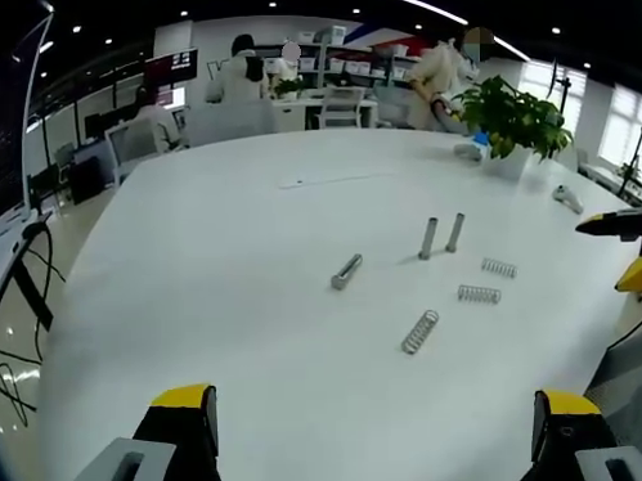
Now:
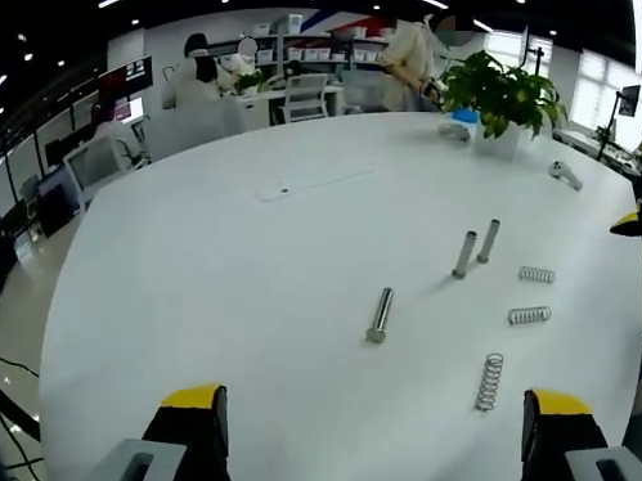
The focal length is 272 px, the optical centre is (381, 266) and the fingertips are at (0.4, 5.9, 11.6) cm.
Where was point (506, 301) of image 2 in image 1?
[459, 280]
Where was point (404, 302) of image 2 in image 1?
[370, 267]
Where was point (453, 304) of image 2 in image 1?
[411, 276]
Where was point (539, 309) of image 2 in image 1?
[490, 290]
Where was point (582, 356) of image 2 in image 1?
[524, 336]
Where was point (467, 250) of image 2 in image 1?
[430, 234]
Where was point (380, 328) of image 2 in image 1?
[343, 277]
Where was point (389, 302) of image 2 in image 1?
[356, 264]
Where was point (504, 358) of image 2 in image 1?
[439, 315]
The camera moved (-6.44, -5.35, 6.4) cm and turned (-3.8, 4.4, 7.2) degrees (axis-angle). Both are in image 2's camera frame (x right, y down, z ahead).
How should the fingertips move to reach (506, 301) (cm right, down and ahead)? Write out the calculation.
Same point in image 1: (459, 280)
Lens distortion: too large to triangulate
Depth ≈ 28.1 cm
Right of the camera ≈ 14.0 cm
Down from the camera ≈ 3.9 cm
From the fingertips = (right, down, depth) - fingertips = (14.0, 3.9, 28.1) - (0.4, 5.9, 11.6) = (13.6, -2.0, 16.5) cm
Between the fingers? no
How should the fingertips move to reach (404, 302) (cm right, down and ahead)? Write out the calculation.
Same point in image 1: (370, 267)
Lens distortion: small
With the camera's turn undone = (370, 267) rotated by (3.8, -4.4, -7.2) degrees = (348, 252)
Parallax in x = 348 - 404 = -56 px
Pixels from centre = 348 - 381 = -33 px
Depth = (focal length * move right - pixels from centre * move ahead) / parallax = (272 * (-6.44) - (-33) * 6.4) / (-56) = (-1751.68 - (-211.2)) / (-56) = -1540.48 / (-56) = 27.5 cm
Right of the camera = (x - centre x) * depth / focal length = (404 - 381) * 27.5 / 272 = 2.3 cm
Down from the camera = (y - centre y) * depth / focal length = (302 - 266) * 27.5 / 272 = 3.6 cm
From the fingertips = (right, down, depth) - fingertips = (2.3, 3.6, 27.5) - (0.4, 5.9, 11.6) = (1.9, -2.3, 15.9) cm
Between the fingers? no
